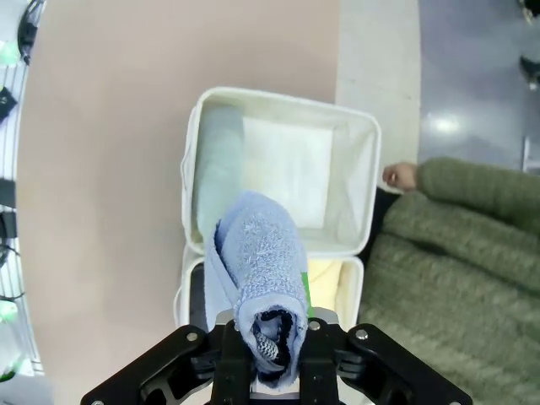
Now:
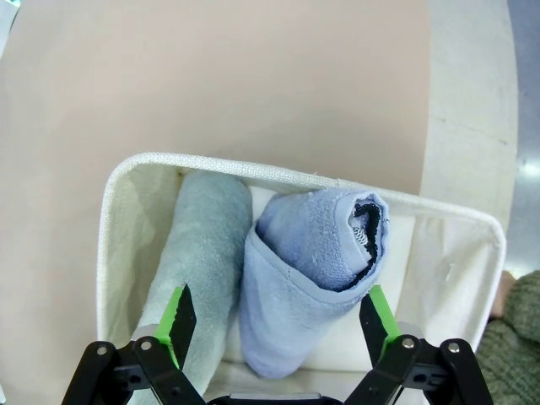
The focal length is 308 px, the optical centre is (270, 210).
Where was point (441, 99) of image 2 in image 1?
[351, 63]
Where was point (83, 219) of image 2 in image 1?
[129, 145]
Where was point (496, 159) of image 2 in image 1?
[401, 111]
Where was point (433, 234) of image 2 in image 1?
[344, 136]
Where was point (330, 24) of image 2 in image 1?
[280, 23]
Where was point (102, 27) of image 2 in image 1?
[132, 17]
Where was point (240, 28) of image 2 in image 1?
[228, 24]
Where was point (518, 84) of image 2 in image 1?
[422, 49]
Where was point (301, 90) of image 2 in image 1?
[265, 62]
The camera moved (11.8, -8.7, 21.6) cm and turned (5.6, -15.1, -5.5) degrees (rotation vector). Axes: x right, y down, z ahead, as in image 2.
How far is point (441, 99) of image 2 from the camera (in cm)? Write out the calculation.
In image 1: (351, 63)
Lens distortion: too large to triangulate
Depth ≈ 114.9 cm
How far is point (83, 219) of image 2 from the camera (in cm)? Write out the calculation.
In image 1: (129, 145)
Lens distortion: too large to triangulate
Depth ≈ 30.8 cm
